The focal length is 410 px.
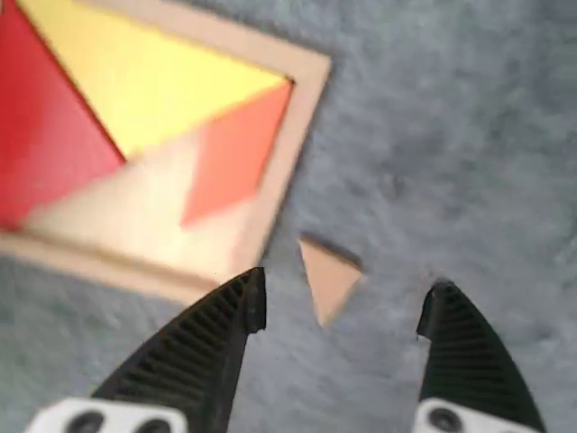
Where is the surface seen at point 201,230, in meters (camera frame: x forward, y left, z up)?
(0.185, 0.037, -0.009)

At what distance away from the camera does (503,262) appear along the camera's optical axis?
7.58 inches

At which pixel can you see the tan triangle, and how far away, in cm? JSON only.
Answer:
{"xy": [329, 275], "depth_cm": 18.6}

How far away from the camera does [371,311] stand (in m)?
0.20

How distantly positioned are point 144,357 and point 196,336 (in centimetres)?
1.3

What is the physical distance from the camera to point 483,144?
0.17 meters

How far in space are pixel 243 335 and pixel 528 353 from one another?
0.583 ft

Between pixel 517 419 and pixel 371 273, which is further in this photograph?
pixel 371 273

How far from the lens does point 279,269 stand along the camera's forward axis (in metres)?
0.20

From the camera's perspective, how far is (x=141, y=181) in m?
0.18

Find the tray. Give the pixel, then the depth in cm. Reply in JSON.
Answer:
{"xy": [302, 126], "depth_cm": 16.4}

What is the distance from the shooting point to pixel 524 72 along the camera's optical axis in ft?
0.52

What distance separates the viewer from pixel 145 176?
176mm

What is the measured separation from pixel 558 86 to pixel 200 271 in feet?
0.55

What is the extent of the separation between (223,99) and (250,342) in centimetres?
12.3

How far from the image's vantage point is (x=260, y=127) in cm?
16.4

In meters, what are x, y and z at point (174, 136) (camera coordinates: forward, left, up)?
(0.168, 0.045, 0.031)

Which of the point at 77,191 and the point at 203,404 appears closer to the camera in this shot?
the point at 203,404

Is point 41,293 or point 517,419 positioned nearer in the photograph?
point 517,419
